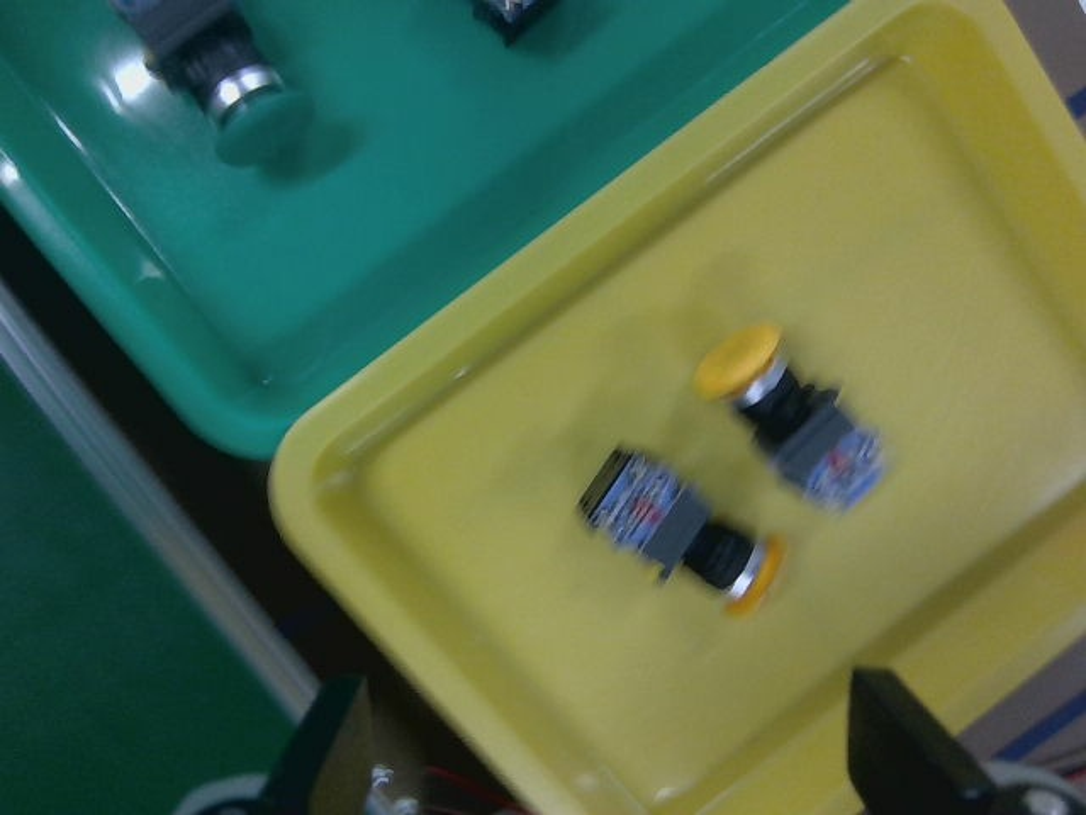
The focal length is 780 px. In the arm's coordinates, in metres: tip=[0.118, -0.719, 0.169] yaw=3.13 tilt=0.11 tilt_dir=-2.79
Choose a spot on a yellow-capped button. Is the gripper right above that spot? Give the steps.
Yellow-capped button: at (733, 365)
Going straight down, the gripper lands at: (538, 531)
Offset right in the image ≈ 0.077 m
Offset up in the image ≈ 0.066 m
Image right, in the arm's axes = (cos(yaw), sin(yaw)) = (cos(3.13), sin(3.13)) = (-1.000, 0.012)
Image up, in the arm's axes = (-sin(yaw), cos(yaw)) = (-0.012, -1.000)
Move = offset right × image right + offset up × image up = 0.077 × (-1.000, 0.012) + 0.066 × (-0.012, -1.000) = (-0.078, -0.065) m
Goal = tip + move = (0.118, -0.719) + (-0.078, -0.065) = (0.040, -0.784) m
Distance to move = √((-0.078)² + (-0.065)²) = 0.102 m
Lined up (within 0.02 m)? 0.102 ≥ 0.02, so no
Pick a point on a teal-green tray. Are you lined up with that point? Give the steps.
Teal-green tray: at (250, 287)
Going straight down, the gripper lands at: (538, 531)
Offset right in the image ≈ -0.108 m
Offset up in the image ≈ 0.099 m
Image right, in the arm's axes = (cos(yaw), sin(yaw)) = (cos(3.13), sin(3.13)) = (-1.000, 0.012)
Image up, in the arm's axes = (-sin(yaw), cos(yaw)) = (-0.012, -1.000)
Move = offset right × image right + offset up × image up = -0.108 × (-1.000, 0.012) + 0.099 × (-0.012, -1.000) = (0.107, -0.100) m
Goal = tip + move = (0.118, -0.719) + (0.107, -0.100) = (0.225, -0.819) m
Distance to move = √(0.107² + (-0.100)²) = 0.146 m
Lined up (within 0.02 m)? 0.146 ≥ 0.02, so no
